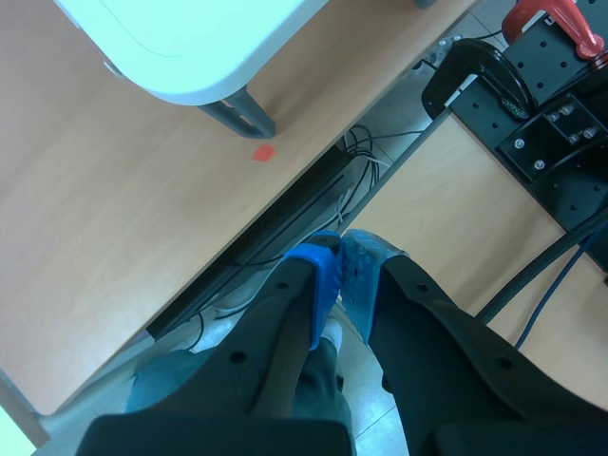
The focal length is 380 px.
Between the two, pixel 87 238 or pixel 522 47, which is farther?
pixel 87 238

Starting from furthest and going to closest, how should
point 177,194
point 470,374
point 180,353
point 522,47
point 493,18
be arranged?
point 493,18
point 180,353
point 177,194
point 522,47
point 470,374

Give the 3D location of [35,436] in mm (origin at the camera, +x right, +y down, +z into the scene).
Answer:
(-382, 283, 520)

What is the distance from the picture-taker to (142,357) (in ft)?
2.657

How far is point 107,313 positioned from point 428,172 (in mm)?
445

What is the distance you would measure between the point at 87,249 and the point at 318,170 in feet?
1.181

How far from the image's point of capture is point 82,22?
23.0cm

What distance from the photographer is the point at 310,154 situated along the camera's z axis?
449mm

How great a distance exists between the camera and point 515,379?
0.216 feet

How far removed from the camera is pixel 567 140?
37.4 cm

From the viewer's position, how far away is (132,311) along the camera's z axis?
491 mm

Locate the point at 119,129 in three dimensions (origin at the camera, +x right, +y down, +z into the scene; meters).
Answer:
(-0.244, -0.137, 0.481)

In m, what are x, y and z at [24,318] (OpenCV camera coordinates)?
(-0.392, 0.115, 0.512)

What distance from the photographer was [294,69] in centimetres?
44.5

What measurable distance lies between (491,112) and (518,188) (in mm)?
87

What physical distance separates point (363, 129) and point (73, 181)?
741mm

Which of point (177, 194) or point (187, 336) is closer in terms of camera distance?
point (177, 194)

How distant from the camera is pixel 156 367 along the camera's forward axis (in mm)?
764

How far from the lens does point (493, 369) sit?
0.068m

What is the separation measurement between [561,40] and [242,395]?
485 millimetres

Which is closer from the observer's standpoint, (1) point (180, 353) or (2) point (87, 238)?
(2) point (87, 238)

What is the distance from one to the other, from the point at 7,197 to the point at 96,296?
0.612 ft

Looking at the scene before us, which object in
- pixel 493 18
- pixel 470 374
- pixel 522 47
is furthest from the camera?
pixel 493 18
